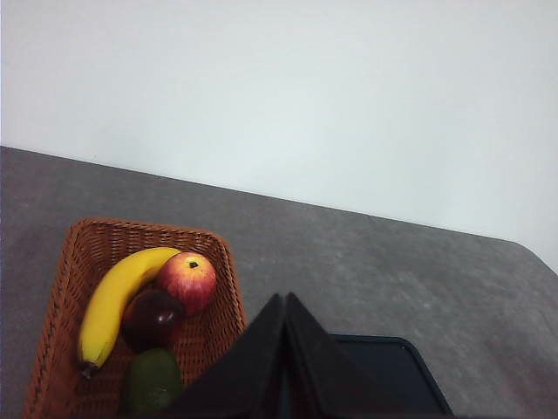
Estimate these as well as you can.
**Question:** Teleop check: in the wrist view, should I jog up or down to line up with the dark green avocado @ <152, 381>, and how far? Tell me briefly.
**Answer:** Looks like 7.6 in down.

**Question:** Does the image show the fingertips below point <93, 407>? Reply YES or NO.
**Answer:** NO.

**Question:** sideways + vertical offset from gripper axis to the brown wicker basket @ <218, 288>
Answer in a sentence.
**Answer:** To center the brown wicker basket @ <218, 288> on the tool axis, the gripper moves 3.4 in to the left and 7.9 in down.

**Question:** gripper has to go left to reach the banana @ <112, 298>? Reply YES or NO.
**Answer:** YES.

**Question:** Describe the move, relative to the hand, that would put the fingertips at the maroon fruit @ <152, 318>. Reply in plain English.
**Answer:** Estimate: 5.4 in to the left, 6.9 in down and 9.4 in forward.

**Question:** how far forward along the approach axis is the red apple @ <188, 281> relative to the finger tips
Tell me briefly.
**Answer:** Something like 11.5 in.

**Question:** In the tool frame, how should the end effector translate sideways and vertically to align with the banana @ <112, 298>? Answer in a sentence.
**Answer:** To center the banana @ <112, 298> on the tool axis, the gripper moves 7.3 in to the left and 6.5 in down.

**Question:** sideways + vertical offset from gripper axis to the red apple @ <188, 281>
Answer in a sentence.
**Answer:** The sideways and vertical offset from the gripper's axis to the red apple @ <188, 281> is 4.4 in to the left and 6.5 in down.

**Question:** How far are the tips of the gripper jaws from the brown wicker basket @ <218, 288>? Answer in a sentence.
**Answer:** I estimate 15.7 in.

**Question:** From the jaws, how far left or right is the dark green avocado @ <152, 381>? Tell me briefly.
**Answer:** About 4.7 in to the left, I think.

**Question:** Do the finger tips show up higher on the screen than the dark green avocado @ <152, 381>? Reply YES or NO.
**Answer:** YES.

